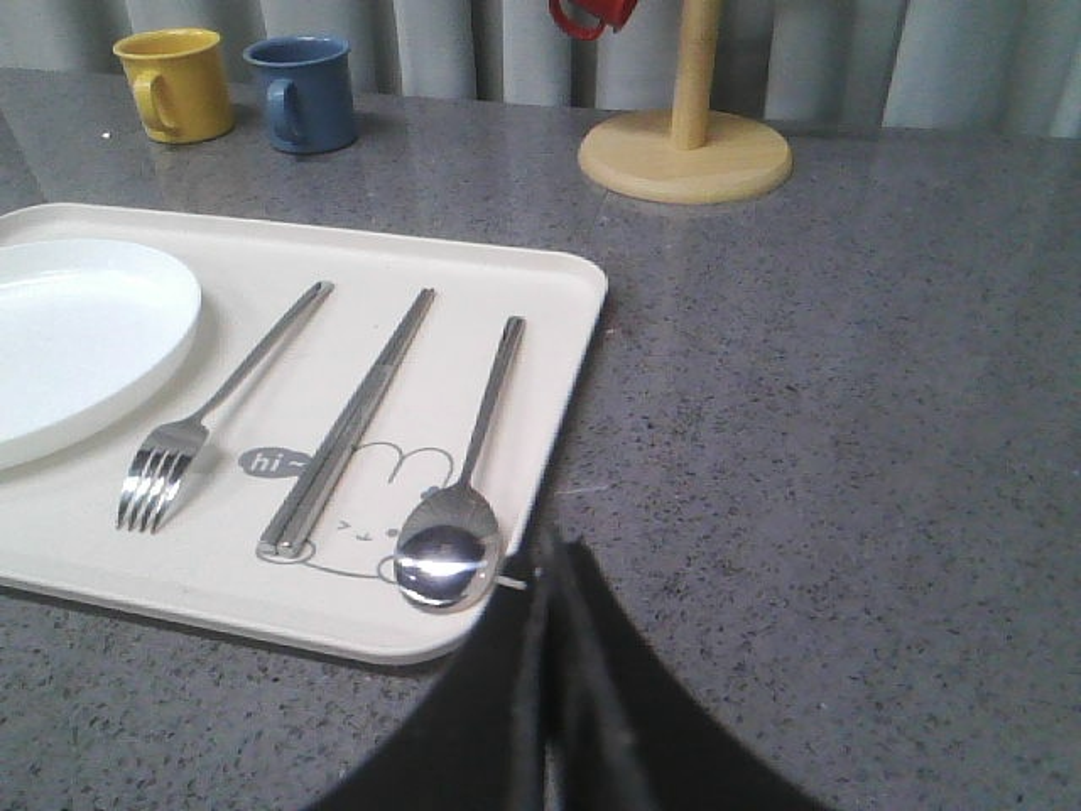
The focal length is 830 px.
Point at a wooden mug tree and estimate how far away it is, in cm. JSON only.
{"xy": [688, 152], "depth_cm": 57.8}
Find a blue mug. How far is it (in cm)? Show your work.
Location: (301, 71)
Endpoints: (263, 98), (350, 89)
Size in pixels = sqrt((350 - 263)^2 + (98 - 89)^2) = 87 px
True size ≈ 6.4 cm
Distance from the camera = focal length * true size / size in pixels = 830 * 6.4 / 87 = 61.1 cm
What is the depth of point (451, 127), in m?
0.656
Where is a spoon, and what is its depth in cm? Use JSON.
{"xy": [448, 549], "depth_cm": 29.8}
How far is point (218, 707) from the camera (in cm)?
26.0
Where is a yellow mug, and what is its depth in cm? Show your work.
Location: (174, 71)
Endpoints: (132, 93), (224, 78)
Size in pixels = sqrt((224 - 132)^2 + (93 - 78)^2) = 93 px
True size ≈ 6.6 cm
Distance from the camera = focal length * true size / size in pixels = 830 * 6.6 / 93 = 58.9 cm
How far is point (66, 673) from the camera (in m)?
0.271
